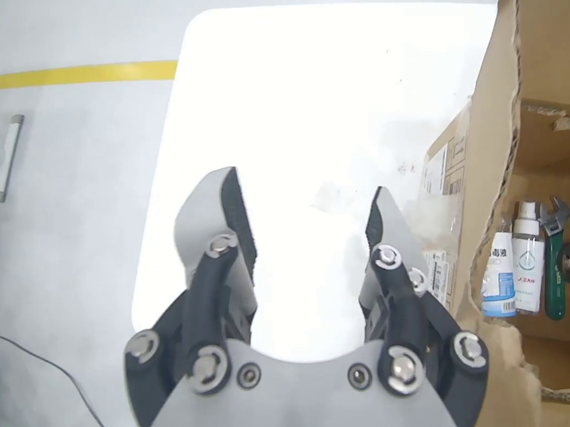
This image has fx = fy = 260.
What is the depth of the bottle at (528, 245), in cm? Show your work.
Real size ≈ 13.4 cm
Edge pixels: (528, 202), (528, 313)
Size in the image = 313 − 202 = 111 px
Depth = focal length × real size / size in the image = 260 × 13.4 / 111 = 31.4 cm
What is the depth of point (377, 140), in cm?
38.8
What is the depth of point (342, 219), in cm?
37.9
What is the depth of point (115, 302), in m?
1.065
